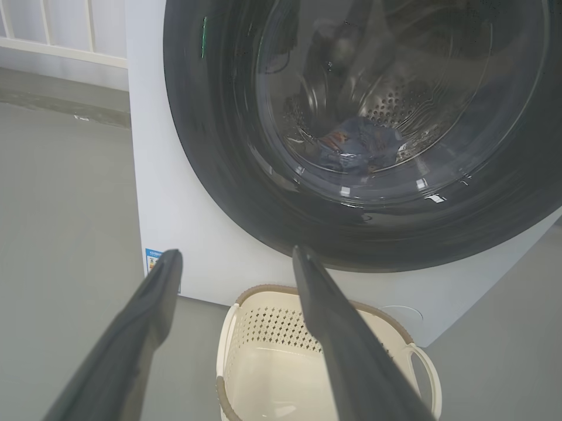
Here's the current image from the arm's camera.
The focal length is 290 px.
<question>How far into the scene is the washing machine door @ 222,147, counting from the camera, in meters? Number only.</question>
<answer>0.346</answer>
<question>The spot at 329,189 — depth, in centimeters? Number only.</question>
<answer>41.9</answer>
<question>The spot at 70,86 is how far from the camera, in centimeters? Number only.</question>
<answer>115.2</answer>
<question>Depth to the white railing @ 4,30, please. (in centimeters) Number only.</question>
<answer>98.5</answer>
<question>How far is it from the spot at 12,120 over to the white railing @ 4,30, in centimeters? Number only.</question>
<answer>36.2</answer>
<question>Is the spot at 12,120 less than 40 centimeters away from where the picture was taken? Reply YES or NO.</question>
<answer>NO.</answer>
